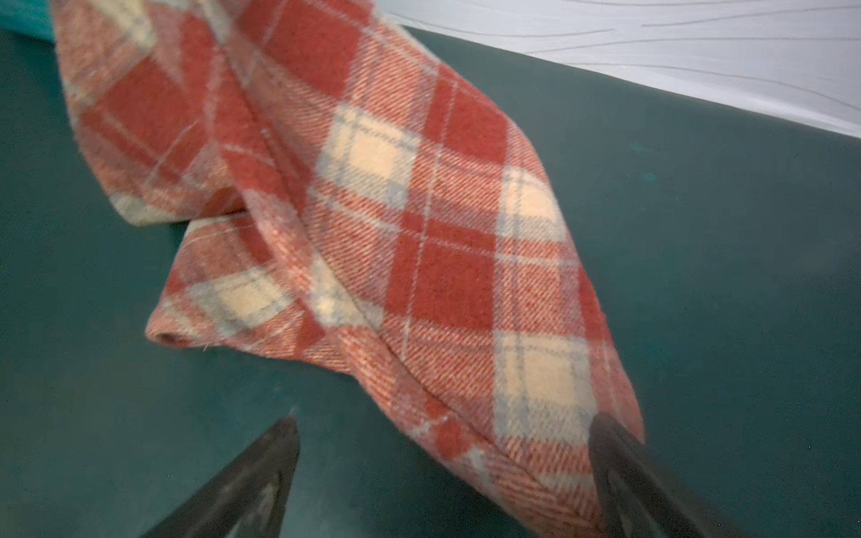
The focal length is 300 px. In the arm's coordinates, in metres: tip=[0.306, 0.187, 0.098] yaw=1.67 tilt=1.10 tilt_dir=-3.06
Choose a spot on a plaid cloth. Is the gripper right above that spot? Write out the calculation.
Plaid cloth: at (393, 198)
Where the gripper would land: (431, 459)
Gap right in the picture ≈ -0.024 m
Gap up in the picture ≈ 0.113 m
Picture right, in the arm's axes = (cos(yaw), sin(yaw)) = (cos(1.67), sin(1.67)) = (-0.099, 0.995)
Picture up, in the arm's axes = (-sin(yaw), cos(yaw)) = (-0.995, -0.099)
Move = gap right · picture right + gap up · picture up = -0.024 · (-0.099, 0.995) + 0.113 · (-0.995, -0.099) = (-0.110, -0.035) m
Goal = tip + move = (0.306, 0.187) + (-0.110, -0.035) = (0.196, 0.152) m
Length of the move = √((-0.110)² + (-0.035)²) = 0.115 m
Lined up (within 0.02 m)? 0.115 ≥ 0.02, so no
